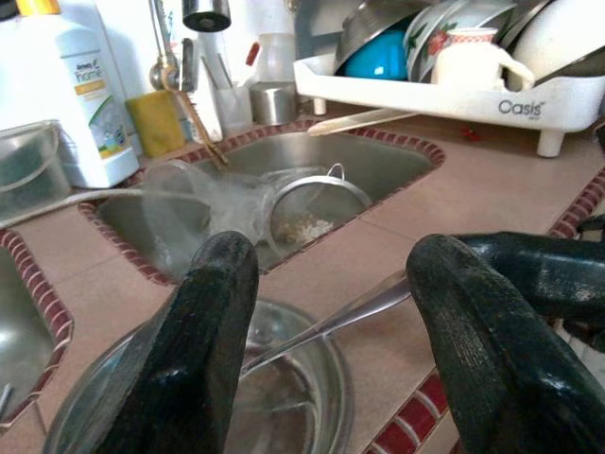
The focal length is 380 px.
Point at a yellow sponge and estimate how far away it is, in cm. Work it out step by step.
Position in the image: (152, 111)
Edges: (147, 95), (165, 152)
Size in the image = √((165 - 147)² + (152 - 95)²) = 60 px
True size ≈ 8.8 cm
Distance = focal length × true size / size in the image = 380 × 8.8 / 60 = 55.7 cm
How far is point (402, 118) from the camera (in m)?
0.642
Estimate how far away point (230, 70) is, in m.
0.677
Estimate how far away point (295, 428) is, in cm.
19.3
